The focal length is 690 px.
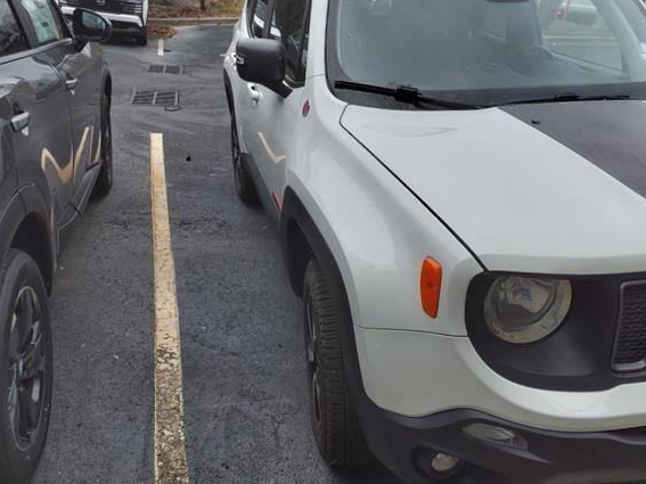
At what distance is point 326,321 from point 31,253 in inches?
50.1

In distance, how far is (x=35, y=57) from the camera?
3.19 m

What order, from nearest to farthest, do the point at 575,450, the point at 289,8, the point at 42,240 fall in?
the point at 575,450, the point at 42,240, the point at 289,8

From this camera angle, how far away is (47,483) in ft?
8.52

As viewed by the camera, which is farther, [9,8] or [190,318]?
[190,318]

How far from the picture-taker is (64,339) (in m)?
3.54

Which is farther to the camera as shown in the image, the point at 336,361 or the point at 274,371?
the point at 274,371

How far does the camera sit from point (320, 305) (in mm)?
2475

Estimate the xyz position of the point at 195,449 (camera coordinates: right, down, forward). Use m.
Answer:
(-0.51, 0.84, 2.80)

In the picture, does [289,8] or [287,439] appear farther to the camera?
[289,8]

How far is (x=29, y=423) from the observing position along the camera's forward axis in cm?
255

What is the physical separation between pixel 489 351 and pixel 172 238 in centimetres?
332

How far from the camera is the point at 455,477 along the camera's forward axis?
2103 mm

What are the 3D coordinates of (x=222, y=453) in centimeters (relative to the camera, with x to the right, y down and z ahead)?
(-40, 85, 278)

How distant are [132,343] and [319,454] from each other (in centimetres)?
127

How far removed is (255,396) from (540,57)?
6.48 feet

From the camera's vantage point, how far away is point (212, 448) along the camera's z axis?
281 cm

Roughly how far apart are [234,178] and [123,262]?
1.82 m

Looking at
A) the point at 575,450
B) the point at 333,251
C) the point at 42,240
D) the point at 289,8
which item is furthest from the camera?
the point at 289,8

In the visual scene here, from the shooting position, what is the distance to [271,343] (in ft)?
11.8

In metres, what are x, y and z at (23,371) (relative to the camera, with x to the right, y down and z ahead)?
(-1.08, 0.47, 2.52)

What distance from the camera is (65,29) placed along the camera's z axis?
4.15m

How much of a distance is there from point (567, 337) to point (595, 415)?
21cm
